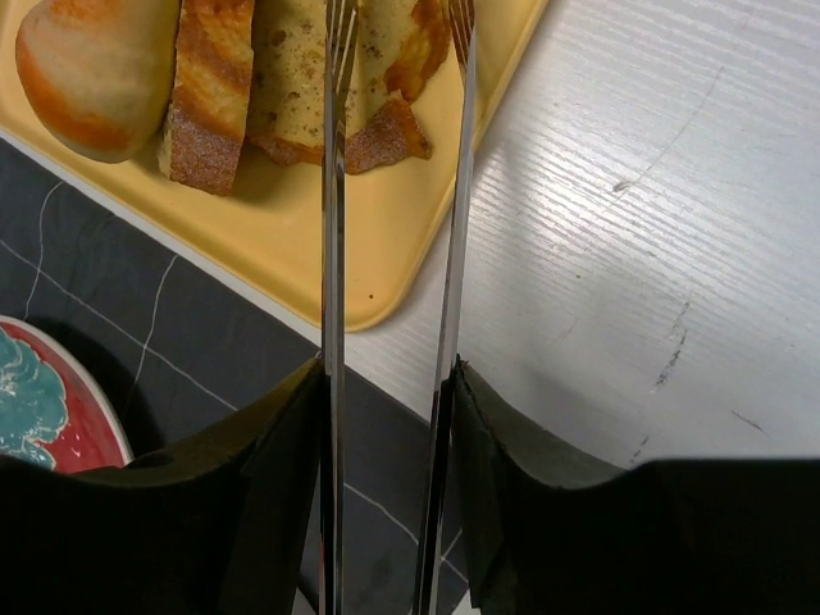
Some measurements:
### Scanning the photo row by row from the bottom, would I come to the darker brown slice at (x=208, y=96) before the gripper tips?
No.

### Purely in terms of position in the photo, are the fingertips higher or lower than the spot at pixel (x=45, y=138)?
Lower.

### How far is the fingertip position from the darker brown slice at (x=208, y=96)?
Approximately 121 millimetres.

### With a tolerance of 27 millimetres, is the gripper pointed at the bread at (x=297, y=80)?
No.

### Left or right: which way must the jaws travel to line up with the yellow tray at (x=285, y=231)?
Left.

